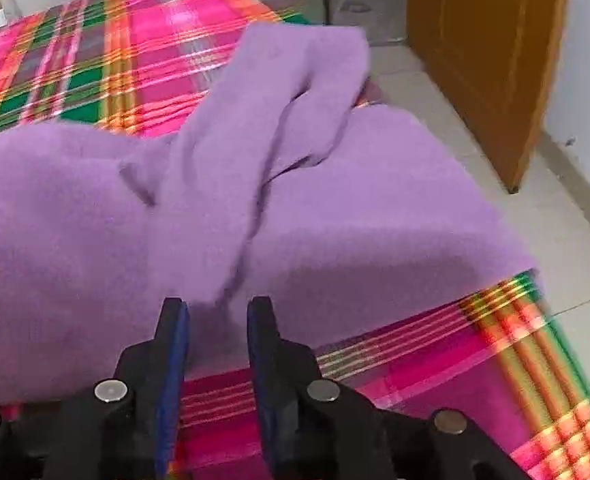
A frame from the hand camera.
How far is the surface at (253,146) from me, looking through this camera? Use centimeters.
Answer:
Its depth is about 20.4 cm.
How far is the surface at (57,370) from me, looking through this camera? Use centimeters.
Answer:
Its depth is about 13.1 cm.
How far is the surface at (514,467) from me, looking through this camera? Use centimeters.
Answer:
Its depth is about 6.1 cm.
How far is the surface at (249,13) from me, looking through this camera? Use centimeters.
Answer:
Its depth is about 39.6 cm.
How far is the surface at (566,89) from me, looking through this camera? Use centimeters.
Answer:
Its depth is about 101.4 cm.
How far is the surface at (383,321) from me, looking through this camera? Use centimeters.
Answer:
Its depth is about 15.2 cm.
